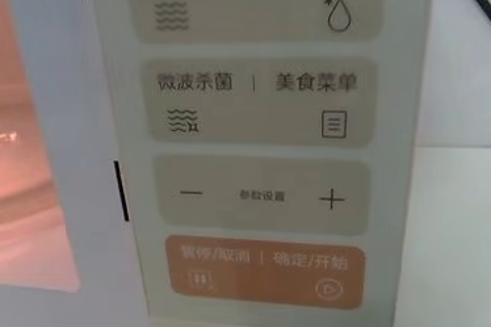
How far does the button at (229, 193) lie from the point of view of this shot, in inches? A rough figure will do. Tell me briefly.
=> Somewhere near 6 inches.
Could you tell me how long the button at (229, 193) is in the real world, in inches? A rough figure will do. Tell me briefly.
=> Around 2 inches long.
